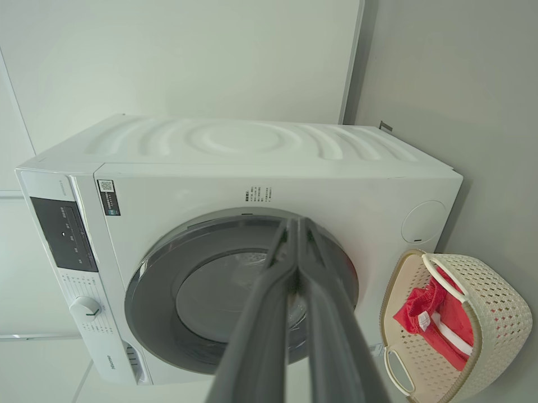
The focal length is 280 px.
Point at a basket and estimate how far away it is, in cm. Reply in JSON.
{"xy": [495, 307], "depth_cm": 40.8}
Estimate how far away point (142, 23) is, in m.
0.812
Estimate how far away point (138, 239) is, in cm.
48.4
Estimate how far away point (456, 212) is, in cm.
58.9
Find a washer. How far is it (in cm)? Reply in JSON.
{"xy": [164, 196], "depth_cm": 45.6}
